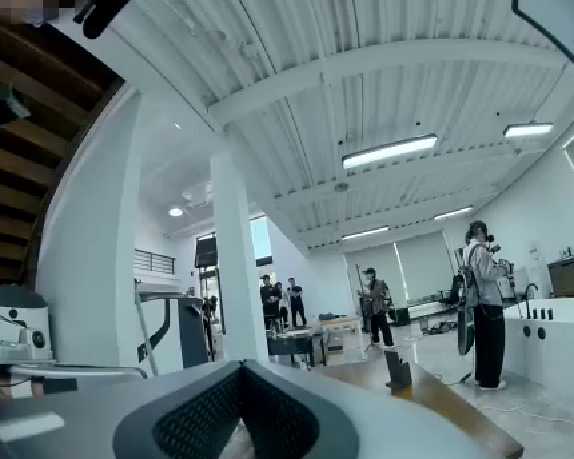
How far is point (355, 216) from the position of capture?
476.7cm

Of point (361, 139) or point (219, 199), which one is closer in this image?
point (219, 199)

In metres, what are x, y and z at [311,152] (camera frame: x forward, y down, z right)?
(2.609, -0.988, 0.333)

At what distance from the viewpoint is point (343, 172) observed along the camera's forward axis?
303.5 cm

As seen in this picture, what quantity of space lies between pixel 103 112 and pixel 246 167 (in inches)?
59.35

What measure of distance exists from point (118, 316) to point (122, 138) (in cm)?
107.3

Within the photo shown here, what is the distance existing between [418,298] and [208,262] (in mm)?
5265

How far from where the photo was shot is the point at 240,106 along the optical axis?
60.26 inches

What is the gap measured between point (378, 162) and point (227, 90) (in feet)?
7.54

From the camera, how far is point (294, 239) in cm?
462.4

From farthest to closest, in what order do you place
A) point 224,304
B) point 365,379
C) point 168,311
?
point 224,304, point 168,311, point 365,379

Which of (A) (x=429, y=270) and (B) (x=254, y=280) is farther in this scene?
(A) (x=429, y=270)

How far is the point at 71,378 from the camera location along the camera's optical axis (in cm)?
6.2

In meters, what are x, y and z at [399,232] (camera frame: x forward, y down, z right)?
(5.137, 0.026, 2.949)

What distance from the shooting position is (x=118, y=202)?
759 millimetres

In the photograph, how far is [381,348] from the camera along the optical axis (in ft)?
11.31

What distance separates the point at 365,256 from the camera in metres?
5.46

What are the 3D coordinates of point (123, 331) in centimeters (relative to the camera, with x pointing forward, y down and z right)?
(56.8, 40.0, -64.7)

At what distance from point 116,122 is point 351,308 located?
549.4 cm

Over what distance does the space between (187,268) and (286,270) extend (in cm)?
307.0

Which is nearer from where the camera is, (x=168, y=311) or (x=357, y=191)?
(x=168, y=311)

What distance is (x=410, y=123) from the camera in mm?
2238

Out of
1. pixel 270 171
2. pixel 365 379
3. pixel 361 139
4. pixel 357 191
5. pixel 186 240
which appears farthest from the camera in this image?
pixel 186 240
